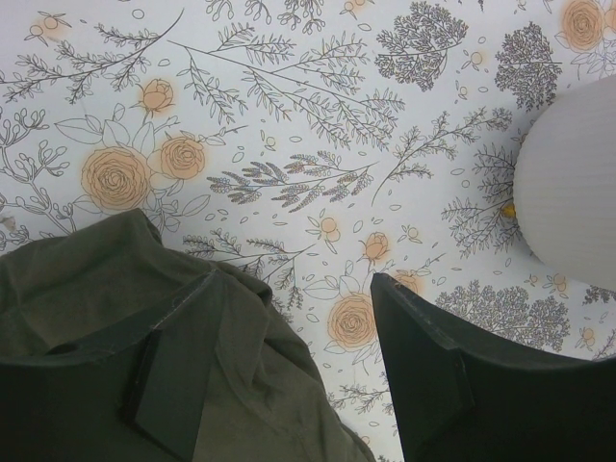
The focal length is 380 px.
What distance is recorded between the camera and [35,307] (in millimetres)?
207

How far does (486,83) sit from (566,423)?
11.20 inches

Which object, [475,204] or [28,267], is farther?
[475,204]

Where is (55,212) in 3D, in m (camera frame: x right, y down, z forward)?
(-0.145, -0.013, 0.221)

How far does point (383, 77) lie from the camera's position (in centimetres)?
25.7

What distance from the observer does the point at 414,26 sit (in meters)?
0.26

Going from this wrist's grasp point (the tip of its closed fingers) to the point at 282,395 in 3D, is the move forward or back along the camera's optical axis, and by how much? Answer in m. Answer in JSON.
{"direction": "forward", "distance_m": 0.068}

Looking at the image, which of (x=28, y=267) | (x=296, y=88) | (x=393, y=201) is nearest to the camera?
(x=28, y=267)

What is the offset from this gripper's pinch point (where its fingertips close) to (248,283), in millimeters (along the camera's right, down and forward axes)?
(-30, 11, 78)

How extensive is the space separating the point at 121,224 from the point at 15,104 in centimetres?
9.2

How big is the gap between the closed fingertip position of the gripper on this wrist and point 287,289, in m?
0.11

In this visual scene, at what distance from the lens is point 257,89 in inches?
9.44

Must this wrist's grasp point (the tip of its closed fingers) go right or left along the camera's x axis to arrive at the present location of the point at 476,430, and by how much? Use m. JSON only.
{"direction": "right", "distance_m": 0.032}

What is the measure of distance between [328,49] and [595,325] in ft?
1.03

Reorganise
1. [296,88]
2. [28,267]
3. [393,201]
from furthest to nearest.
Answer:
[393,201]
[296,88]
[28,267]

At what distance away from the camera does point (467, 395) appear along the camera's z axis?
0.218 feet

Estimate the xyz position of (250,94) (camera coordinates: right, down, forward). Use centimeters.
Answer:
(-3.2, -8.9, 23.9)

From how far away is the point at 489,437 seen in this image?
0.06 m

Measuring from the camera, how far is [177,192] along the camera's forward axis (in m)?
0.23

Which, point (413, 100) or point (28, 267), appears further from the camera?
point (413, 100)

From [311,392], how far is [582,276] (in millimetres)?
176

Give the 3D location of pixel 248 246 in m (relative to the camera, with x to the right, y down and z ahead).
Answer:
(-0.034, 0.008, 0.247)

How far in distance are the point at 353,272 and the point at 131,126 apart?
171 millimetres

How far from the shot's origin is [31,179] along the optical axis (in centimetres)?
21.7

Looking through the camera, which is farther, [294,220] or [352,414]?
[352,414]

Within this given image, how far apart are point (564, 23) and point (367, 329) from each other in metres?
0.28

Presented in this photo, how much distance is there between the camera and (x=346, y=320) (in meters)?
0.27
